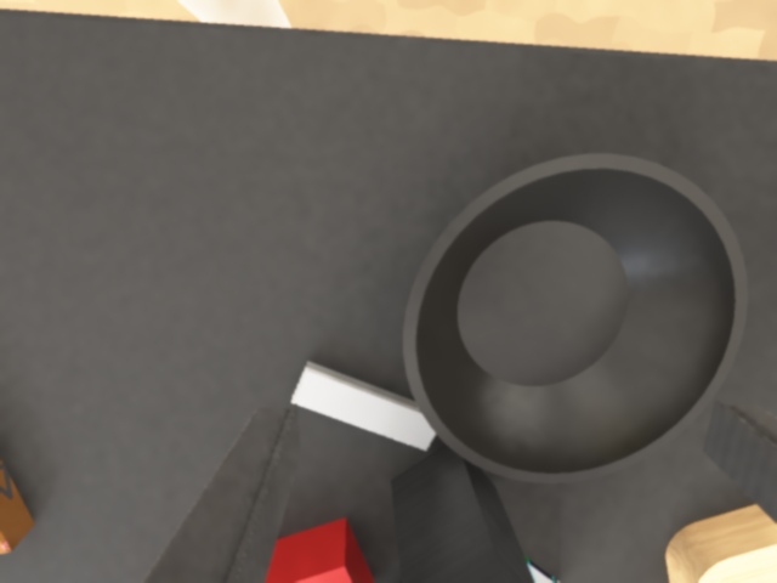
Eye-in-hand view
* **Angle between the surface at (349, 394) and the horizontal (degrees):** 1 deg
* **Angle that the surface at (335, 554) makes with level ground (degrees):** 90 deg
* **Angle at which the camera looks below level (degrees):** 73 deg
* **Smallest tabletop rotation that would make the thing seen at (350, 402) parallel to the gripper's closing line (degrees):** 25 deg
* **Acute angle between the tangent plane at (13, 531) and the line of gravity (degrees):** 0 deg
